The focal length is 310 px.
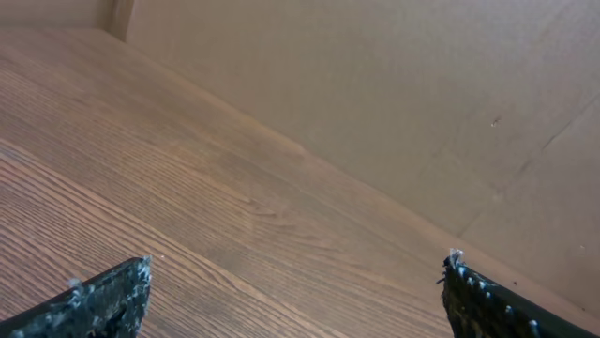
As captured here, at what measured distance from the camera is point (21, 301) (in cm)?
20.1

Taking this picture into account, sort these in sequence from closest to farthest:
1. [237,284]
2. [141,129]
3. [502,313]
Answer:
1. [502,313]
2. [237,284]
3. [141,129]

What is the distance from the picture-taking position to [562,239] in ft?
1.96

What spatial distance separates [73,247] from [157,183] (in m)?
0.12

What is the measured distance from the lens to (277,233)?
37.8 cm

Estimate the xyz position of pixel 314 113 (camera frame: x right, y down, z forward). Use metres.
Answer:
(0.028, -0.112, 0.602)

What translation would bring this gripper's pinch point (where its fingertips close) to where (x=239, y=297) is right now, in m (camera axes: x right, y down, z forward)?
(-0.055, 0.083, 0.185)

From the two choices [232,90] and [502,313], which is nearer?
[502,313]

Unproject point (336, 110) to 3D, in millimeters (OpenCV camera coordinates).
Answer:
(70, -116, 592)

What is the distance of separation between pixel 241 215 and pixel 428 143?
1.290 ft

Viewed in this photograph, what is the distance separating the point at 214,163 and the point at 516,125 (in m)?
0.52

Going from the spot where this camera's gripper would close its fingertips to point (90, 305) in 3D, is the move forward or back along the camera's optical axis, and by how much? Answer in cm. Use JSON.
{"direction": "back", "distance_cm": 2.6}

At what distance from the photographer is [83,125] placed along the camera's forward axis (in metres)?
0.37

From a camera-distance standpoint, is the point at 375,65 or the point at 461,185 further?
the point at 461,185

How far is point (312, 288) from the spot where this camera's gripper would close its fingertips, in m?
0.25

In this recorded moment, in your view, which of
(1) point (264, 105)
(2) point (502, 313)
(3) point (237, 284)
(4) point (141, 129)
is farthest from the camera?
(1) point (264, 105)

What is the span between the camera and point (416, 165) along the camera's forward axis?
0.60m

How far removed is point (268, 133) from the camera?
606 mm

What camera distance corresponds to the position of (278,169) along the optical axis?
50.7 centimetres

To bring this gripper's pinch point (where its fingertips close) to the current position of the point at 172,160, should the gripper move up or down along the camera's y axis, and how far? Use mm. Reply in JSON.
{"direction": "up", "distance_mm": 47}

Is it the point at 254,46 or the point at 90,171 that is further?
the point at 254,46

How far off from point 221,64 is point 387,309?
1.699 ft

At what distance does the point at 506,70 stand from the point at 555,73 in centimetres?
7.4

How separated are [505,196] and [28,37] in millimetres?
876

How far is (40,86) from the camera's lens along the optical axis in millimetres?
391

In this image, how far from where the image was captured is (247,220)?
371 millimetres

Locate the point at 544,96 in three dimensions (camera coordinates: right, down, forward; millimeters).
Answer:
(414, -125, 511)
